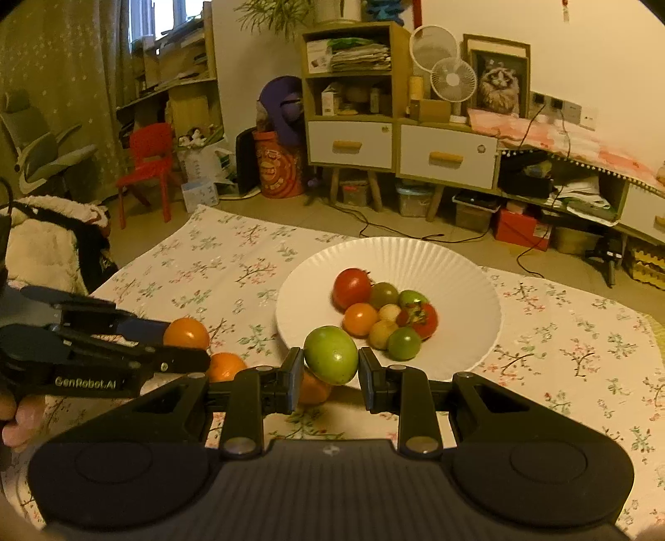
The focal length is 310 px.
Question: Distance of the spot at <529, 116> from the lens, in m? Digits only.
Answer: 0.752

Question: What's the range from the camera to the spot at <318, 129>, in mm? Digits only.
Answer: 939

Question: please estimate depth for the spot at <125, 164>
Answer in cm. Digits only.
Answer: 147.0

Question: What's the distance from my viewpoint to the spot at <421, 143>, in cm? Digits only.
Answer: 82.2

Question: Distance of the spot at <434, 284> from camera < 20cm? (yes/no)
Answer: no

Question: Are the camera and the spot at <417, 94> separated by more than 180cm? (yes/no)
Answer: no

